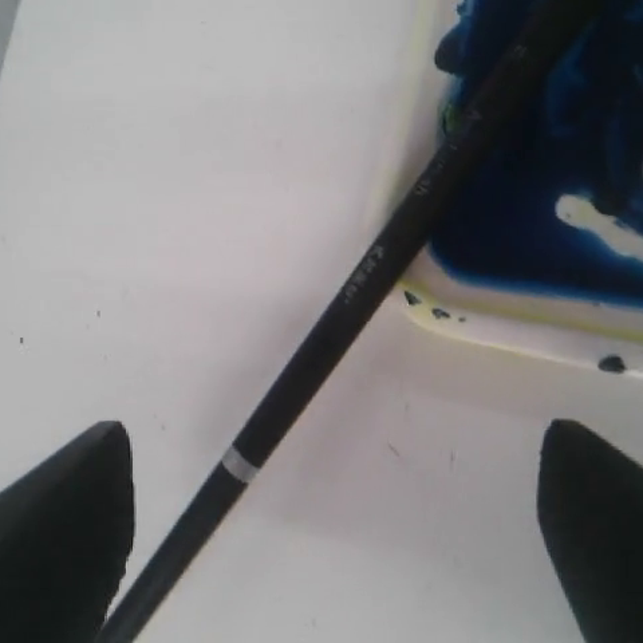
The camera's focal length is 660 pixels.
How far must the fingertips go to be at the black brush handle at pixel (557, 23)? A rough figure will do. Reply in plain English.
The gap from the gripper tips to the black brush handle at pixel (557, 23) is around 0.13 m.
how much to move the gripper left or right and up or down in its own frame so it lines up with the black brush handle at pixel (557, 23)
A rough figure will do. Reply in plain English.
Aligning the claw with the black brush handle at pixel (557, 23) in the gripper frame takes 0.06 m to the right and 0.08 m up.
